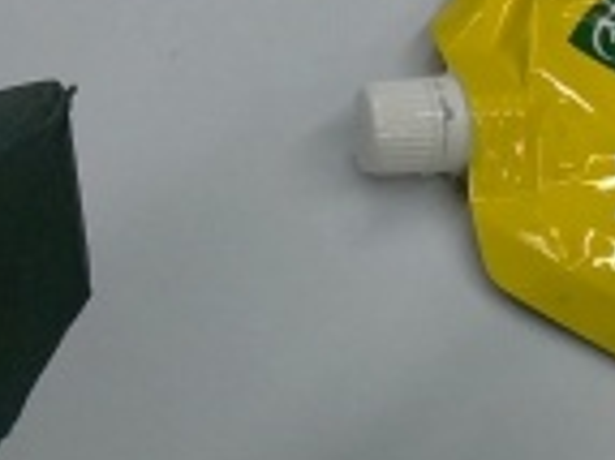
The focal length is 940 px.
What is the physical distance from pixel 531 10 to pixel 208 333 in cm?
10.2

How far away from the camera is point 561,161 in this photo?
0.196 metres

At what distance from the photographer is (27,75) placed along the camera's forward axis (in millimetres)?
214

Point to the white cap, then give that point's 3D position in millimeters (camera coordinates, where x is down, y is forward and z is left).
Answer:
(415,126), at (-21, 189, -22)

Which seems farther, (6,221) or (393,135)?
(393,135)

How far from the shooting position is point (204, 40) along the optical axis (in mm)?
220

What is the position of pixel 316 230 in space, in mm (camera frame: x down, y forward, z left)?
(0, 198, -2)

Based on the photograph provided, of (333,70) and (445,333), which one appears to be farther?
(333,70)

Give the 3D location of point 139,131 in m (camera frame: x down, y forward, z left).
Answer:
(-0.022, 0.208, 0.036)

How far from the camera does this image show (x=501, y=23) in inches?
8.21

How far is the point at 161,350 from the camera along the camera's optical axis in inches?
7.31

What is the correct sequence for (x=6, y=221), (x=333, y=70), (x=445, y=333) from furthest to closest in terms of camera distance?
(x=333, y=70)
(x=445, y=333)
(x=6, y=221)

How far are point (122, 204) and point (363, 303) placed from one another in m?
0.054

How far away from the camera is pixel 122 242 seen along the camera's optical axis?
19.6 cm

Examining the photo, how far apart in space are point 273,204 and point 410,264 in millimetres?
32

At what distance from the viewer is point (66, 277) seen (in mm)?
95

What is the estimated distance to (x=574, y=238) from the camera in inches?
7.45

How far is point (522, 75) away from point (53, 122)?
0.437 ft
